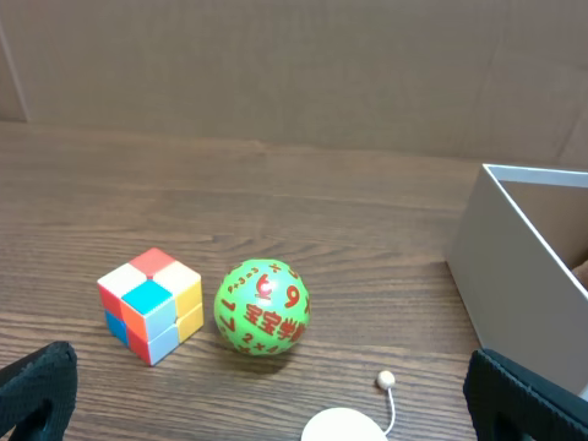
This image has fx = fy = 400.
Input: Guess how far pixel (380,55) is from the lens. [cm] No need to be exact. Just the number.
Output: 53
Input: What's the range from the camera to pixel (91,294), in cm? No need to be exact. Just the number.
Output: 31
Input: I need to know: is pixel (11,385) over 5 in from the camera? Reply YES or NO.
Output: NO.
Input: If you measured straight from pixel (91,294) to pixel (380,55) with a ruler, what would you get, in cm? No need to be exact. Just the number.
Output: 45
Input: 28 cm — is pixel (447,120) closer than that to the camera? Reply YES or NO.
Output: NO.
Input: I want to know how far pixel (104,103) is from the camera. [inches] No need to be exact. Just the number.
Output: 23
